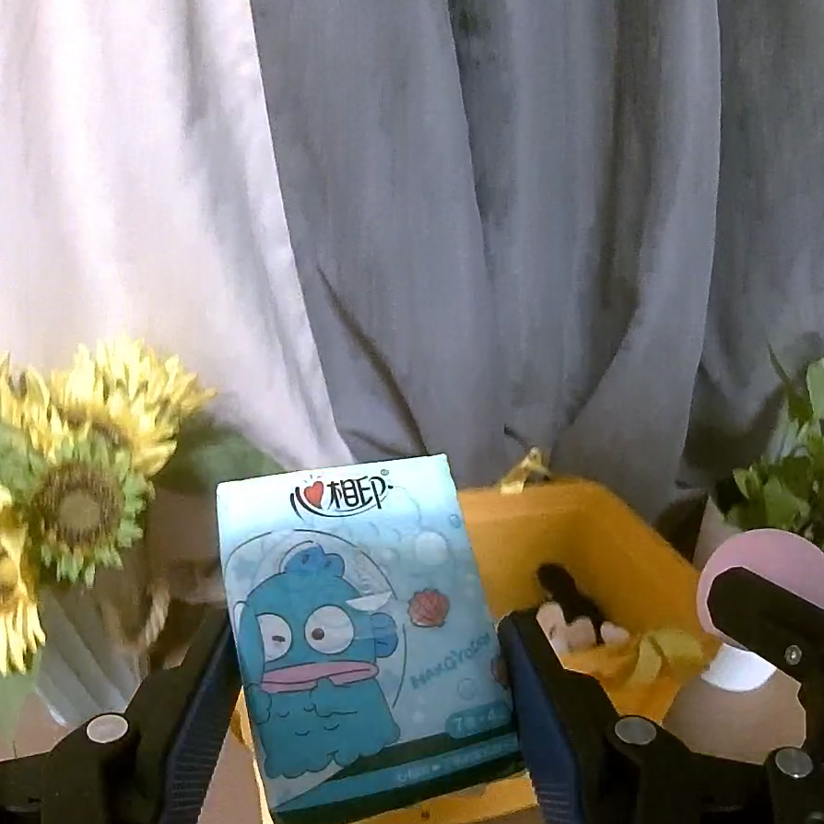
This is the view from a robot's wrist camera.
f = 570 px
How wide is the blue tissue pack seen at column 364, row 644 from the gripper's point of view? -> My estimate is 4.8 cm.
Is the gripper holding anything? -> Yes, it is holding a blue pack with a cartoon character on the front.
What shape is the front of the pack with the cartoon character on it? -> Roughly rectangular
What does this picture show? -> A gripper holds a blue cartoon-printed pack in front of a yellow-orange bin, with yellow flowers on the left, green leaves on the right and white and grey curtains behind.
